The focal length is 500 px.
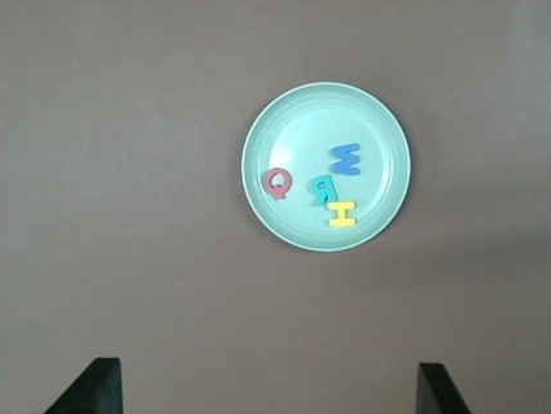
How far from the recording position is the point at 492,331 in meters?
0.615

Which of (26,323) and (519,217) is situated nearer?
(519,217)

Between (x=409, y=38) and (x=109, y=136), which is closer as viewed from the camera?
(x=409, y=38)

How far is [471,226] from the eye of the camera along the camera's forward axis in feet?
1.991

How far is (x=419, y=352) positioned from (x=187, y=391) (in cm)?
30.0

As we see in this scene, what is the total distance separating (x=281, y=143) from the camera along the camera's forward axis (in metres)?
0.613

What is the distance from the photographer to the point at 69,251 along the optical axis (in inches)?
25.66

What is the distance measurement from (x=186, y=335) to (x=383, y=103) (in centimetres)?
38.1

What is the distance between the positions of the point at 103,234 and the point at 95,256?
3.0 cm

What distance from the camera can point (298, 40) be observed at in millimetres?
607

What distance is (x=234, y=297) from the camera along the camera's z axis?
0.639 metres

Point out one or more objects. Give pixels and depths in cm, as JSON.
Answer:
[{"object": "mint green plate", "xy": [313, 129], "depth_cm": 60.9}]

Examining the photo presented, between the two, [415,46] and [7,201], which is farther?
[7,201]

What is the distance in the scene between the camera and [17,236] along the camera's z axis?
25.83 inches

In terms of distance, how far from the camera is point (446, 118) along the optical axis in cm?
59.9

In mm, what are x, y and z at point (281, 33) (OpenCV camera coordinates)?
(8, -212, 608)

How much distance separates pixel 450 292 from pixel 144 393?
0.411 metres

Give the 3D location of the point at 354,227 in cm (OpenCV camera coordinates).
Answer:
(9.7, 2.5, 61.0)
